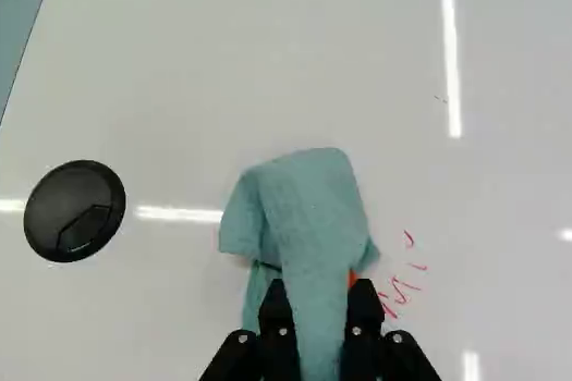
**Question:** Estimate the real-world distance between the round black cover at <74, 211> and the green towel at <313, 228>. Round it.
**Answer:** 18 centimeters

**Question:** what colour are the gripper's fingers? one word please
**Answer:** black

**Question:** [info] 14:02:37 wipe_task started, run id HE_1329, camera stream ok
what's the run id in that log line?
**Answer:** HE_1329

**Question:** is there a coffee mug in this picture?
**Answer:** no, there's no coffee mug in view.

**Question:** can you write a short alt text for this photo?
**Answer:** a robot gripper with a teal cloth between its fingers over a shiny white surface with some red marks on it.

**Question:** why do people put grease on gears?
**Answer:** grease cuts friction and wear where the gear teeth rub together.

